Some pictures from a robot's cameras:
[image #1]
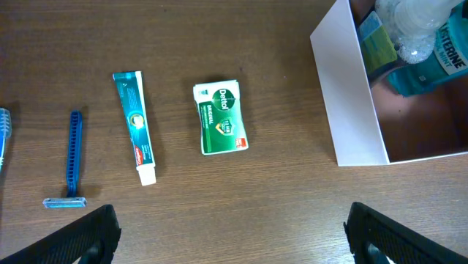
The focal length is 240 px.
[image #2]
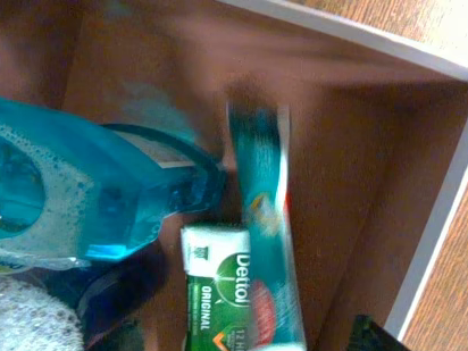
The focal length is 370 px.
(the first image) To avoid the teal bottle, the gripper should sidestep left.
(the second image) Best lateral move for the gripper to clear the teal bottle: right.
